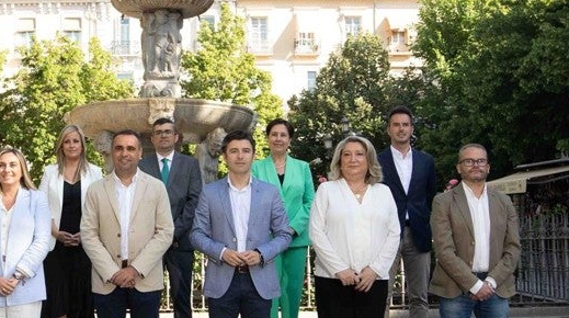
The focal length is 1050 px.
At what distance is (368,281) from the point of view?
734 centimetres

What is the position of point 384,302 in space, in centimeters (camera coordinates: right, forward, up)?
(68, 752, -99)

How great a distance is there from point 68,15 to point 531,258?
55.1 metres

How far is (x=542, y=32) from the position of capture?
113 feet

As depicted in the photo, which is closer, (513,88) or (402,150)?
(402,150)

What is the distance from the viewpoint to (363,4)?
71.3m

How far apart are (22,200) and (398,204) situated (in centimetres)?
328

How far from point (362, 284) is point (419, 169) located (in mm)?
1922

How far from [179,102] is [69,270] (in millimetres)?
5335

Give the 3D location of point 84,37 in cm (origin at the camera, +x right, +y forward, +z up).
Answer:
(-1311, 6830, 800)

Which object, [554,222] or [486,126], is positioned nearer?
[554,222]

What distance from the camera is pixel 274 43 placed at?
7050 centimetres

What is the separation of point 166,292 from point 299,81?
178 feet

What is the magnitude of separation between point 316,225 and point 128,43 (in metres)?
62.4

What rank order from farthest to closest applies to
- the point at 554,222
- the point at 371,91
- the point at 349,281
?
the point at 371,91, the point at 554,222, the point at 349,281

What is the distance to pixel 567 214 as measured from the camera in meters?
17.7

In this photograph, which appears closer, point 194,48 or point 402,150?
point 402,150

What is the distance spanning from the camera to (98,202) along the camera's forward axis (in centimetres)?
752

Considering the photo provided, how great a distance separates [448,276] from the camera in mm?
8101

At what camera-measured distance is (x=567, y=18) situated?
3388 cm

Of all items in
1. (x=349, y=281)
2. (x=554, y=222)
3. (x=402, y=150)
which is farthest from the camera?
(x=554, y=222)

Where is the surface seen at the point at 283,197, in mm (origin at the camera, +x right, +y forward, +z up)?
(-17, 9158, -333)

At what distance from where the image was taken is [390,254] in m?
7.52
